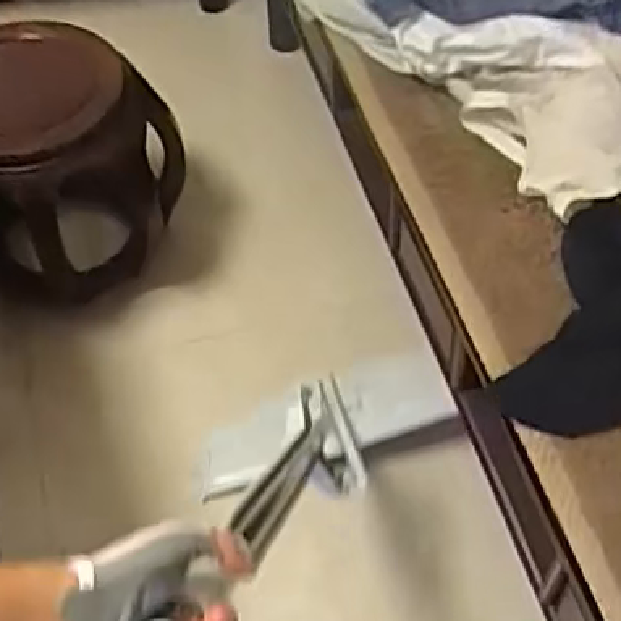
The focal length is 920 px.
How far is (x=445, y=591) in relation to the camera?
1.26m

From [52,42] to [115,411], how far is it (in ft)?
1.84

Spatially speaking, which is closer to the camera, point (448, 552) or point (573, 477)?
point (573, 477)

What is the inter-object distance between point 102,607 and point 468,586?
913 mm

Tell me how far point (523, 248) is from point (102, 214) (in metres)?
0.75

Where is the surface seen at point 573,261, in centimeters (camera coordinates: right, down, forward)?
(29.4, -5.4, 102.2)

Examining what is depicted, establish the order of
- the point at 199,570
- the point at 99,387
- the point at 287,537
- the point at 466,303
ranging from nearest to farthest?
the point at 199,570
the point at 466,303
the point at 287,537
the point at 99,387

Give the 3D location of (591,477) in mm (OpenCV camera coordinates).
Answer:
(267, 160, 853)

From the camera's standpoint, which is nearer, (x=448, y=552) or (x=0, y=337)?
(x=448, y=552)

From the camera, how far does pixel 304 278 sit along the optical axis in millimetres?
1533

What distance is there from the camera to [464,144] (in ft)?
3.77

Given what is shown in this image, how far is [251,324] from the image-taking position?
147.6 centimetres

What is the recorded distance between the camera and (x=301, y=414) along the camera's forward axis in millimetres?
1017

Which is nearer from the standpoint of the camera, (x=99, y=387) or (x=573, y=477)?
(x=573, y=477)

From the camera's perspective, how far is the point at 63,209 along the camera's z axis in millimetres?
1513

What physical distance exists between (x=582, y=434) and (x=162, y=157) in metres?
0.84

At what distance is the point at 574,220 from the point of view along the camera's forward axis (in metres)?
1.03

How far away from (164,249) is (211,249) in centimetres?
7.8

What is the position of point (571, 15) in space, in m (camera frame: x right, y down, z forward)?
(0.315, -0.352, 1.122)

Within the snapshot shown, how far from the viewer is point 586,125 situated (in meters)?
1.09

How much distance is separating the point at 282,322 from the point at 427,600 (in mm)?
491

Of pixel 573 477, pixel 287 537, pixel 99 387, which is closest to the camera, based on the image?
pixel 573 477

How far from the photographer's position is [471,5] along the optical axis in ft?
3.75
